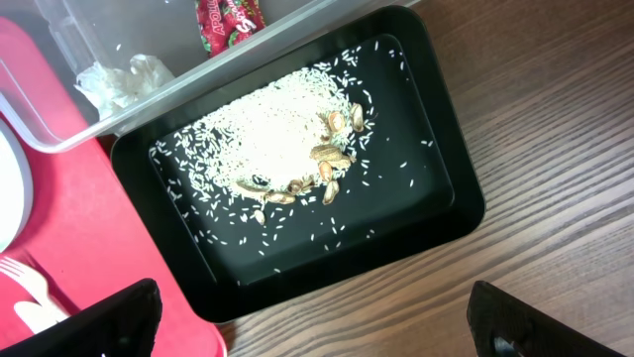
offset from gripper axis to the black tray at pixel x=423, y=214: 0.100 metres to the right, 0.083 metres down
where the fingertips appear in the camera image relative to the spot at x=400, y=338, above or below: above
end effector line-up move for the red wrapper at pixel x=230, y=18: 0.069 metres to the left, 0.081 metres up
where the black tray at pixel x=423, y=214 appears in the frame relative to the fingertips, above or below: above
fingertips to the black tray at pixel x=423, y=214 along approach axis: 0.185 metres
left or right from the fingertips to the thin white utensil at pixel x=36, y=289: left
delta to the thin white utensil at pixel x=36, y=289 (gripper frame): 0.293 metres to the left, 0.174 metres down, 0.182 metres forward
